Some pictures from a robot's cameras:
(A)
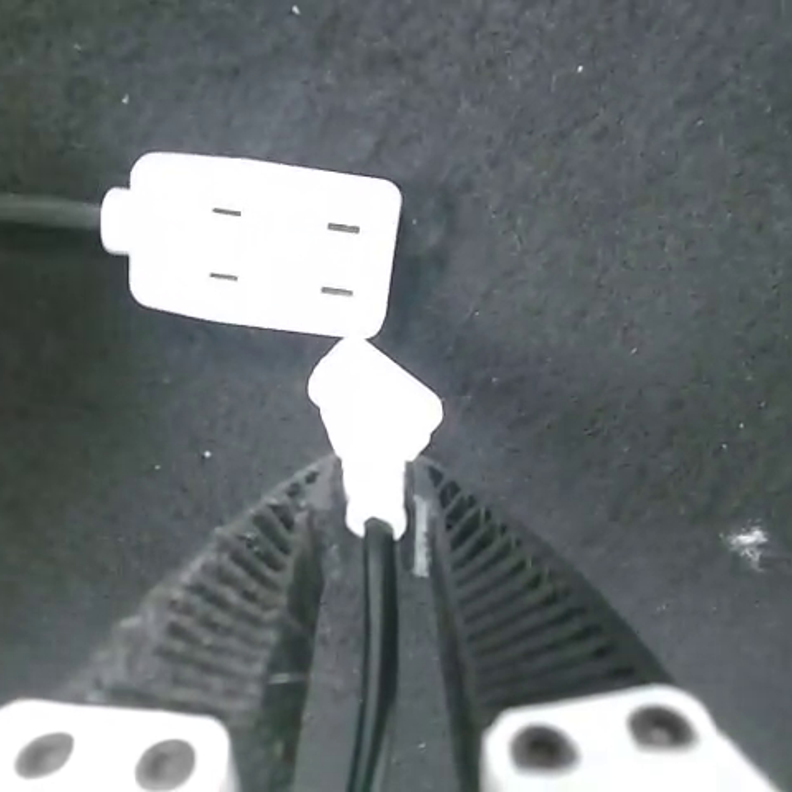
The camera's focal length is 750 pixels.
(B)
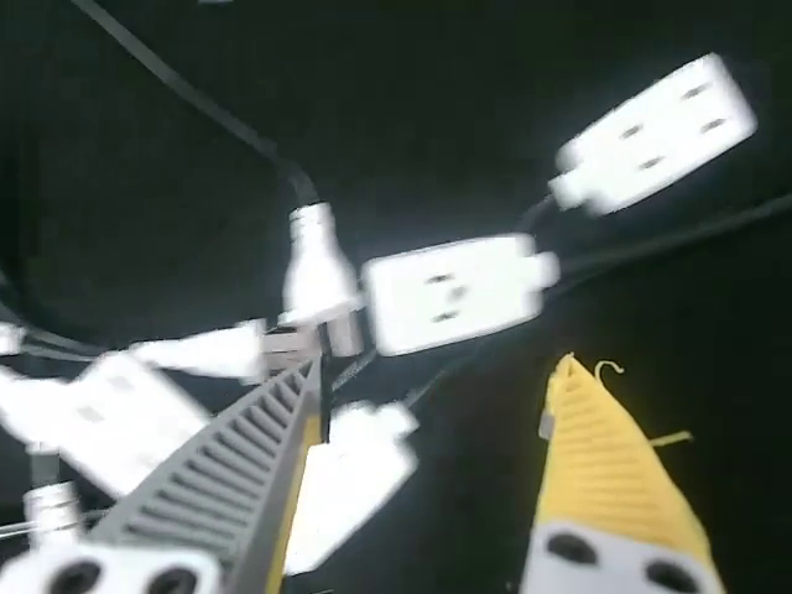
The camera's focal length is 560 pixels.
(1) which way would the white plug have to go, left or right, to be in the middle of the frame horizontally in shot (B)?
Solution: left
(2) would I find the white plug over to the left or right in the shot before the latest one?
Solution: left
